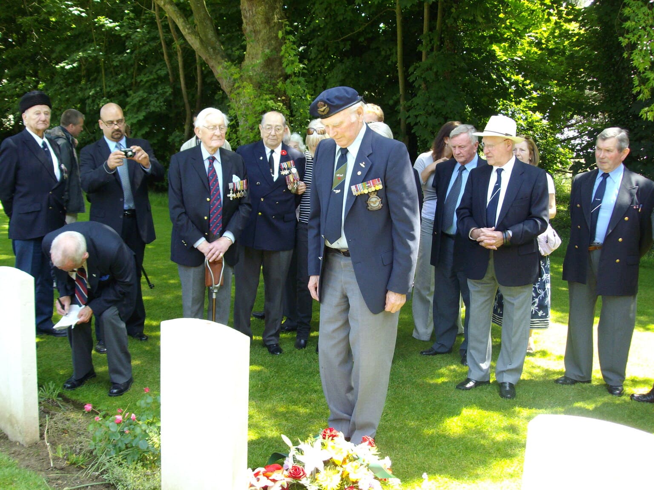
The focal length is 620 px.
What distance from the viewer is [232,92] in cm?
1138

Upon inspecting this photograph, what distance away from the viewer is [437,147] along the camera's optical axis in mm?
6578

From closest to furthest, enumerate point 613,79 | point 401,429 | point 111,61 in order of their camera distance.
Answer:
point 401,429
point 613,79
point 111,61

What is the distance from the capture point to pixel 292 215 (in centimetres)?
623

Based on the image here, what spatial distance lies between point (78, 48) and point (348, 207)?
18948mm

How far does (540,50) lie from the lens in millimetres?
16359

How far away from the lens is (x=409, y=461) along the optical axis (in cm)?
408

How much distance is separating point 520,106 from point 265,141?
11691 millimetres

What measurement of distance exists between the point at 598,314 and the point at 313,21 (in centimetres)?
939

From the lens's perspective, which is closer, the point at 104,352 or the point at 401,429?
the point at 401,429

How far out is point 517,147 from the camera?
6.06 meters

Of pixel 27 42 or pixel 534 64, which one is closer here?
pixel 534 64

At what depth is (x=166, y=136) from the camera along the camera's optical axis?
19.5 m

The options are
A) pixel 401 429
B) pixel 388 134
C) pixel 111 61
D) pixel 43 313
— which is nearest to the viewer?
pixel 401 429

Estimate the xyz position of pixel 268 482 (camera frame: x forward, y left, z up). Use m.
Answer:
(3.17, 0.30, -1.21)

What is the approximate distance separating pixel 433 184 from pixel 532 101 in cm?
1056

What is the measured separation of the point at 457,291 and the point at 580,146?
10.2 metres

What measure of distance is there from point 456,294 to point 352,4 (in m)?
9.75

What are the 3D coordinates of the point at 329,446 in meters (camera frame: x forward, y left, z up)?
(3.26, -0.01, -1.06)

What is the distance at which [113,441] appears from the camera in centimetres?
370

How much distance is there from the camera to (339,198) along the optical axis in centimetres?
402

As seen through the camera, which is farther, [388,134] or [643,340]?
[643,340]

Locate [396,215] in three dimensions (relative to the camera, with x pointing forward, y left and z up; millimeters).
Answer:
(3898, -433, 185)
